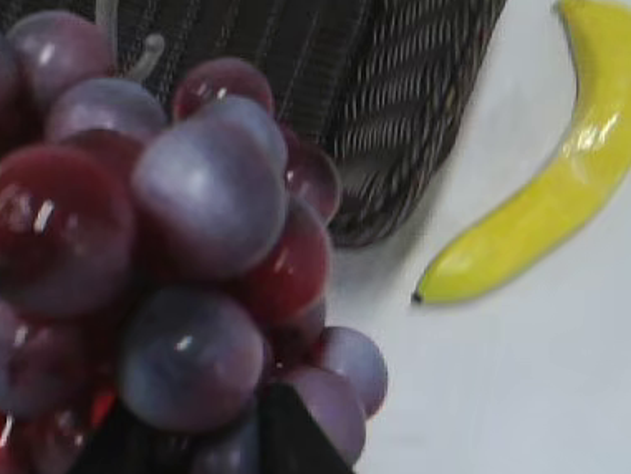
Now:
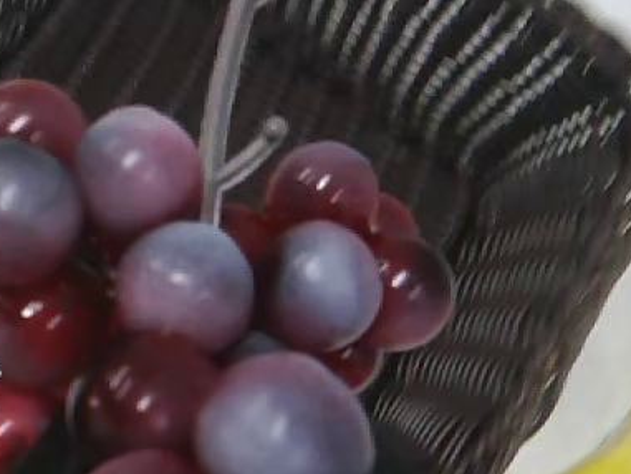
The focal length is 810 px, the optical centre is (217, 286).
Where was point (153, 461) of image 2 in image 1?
moved
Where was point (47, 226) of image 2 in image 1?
moved
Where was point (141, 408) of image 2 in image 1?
moved
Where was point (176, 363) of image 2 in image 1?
moved
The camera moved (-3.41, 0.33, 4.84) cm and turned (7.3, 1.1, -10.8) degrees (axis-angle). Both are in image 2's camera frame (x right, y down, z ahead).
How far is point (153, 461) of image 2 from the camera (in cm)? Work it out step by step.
Match in image 1: it moved, so can't triangulate
Depth by eye ≈ 8.3 cm
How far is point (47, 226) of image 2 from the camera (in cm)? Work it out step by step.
Match in image 1: it moved, so can't triangulate
Depth by eye ≈ 10.6 cm
